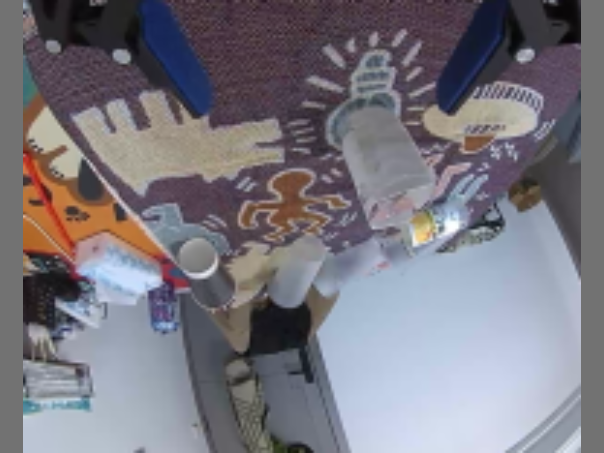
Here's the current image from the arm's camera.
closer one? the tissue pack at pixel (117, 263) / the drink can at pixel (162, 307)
The tissue pack.
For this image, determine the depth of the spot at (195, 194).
32.0 cm.
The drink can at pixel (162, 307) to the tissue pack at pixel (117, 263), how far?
21.4 cm.
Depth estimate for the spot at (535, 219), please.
210.5 cm.
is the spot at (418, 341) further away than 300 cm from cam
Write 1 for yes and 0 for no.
0
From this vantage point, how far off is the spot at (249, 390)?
146.9 cm.
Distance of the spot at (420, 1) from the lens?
15.1 cm.
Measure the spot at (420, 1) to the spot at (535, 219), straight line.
293.2 cm.
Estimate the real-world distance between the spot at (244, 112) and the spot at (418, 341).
193.5 cm.
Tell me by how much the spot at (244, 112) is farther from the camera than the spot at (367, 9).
7.1 cm.
